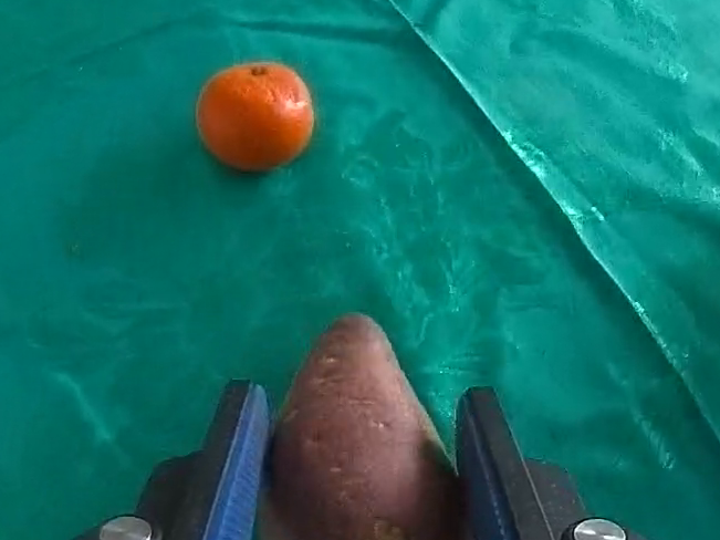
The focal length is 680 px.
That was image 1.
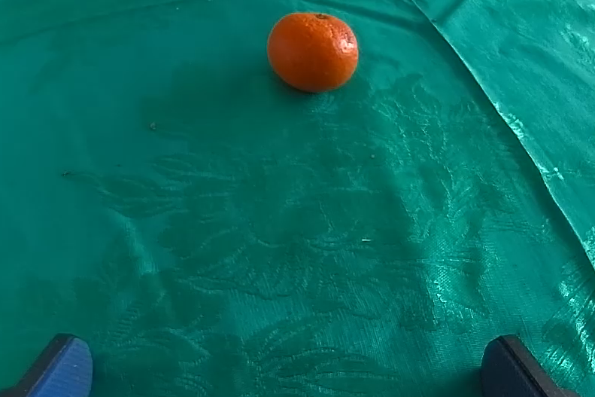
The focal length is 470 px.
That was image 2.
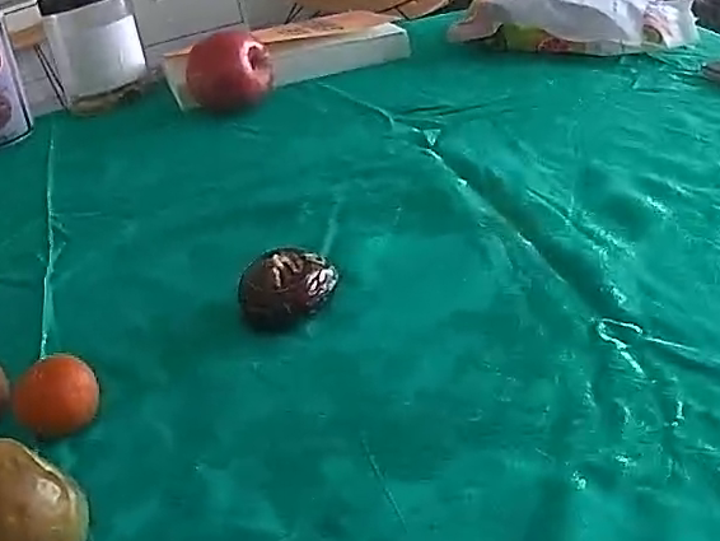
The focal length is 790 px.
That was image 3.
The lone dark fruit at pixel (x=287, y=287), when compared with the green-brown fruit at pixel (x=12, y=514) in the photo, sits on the right.
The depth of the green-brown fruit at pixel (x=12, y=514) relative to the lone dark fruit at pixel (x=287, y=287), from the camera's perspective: closer.
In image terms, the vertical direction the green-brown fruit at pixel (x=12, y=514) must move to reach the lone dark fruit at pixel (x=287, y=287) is up.
